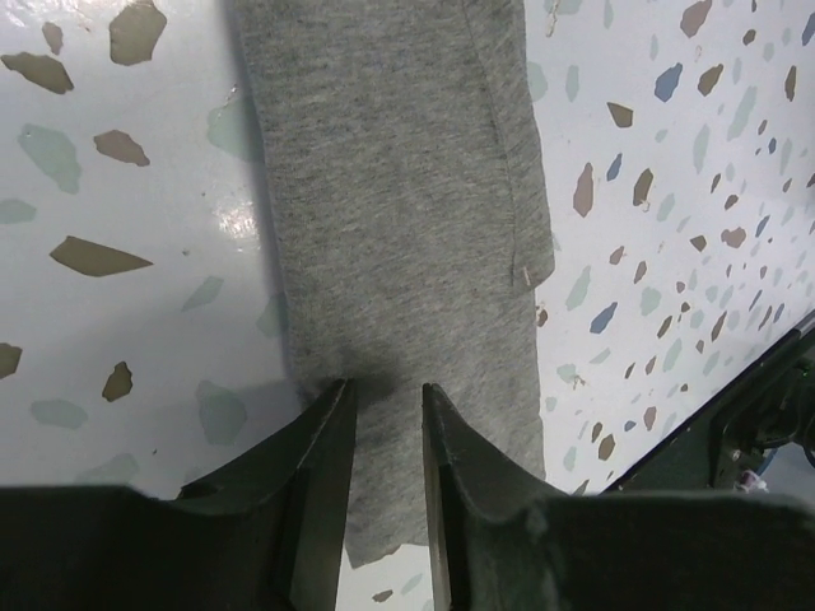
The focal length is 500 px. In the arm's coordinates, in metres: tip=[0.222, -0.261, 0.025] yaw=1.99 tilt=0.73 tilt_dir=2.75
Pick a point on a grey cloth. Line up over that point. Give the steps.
Grey cloth: at (395, 105)
Where the gripper would land: (372, 378)
Error right in the picture ≈ 0.008 m
Error up in the picture ≈ 0.080 m
Picture right, in the arm's axes = (cos(yaw), sin(yaw)) = (cos(1.99), sin(1.99)) = (-0.407, 0.913)
Picture up, in the arm's axes = (-sin(yaw), cos(yaw)) = (-0.913, -0.407)
Move = error right × picture right + error up × picture up = 0.008 × (-0.407, 0.913) + 0.080 × (-0.913, -0.407) = (-0.076, -0.025) m
Target = tip + move = (0.222, -0.261) + (-0.076, -0.025) = (0.146, -0.286) m
Distance to move = √((-0.076)² + (-0.025)²) = 0.080 m
Lined up before the move (within 0.02 m)? 0.080 ≥ 0.02, so no
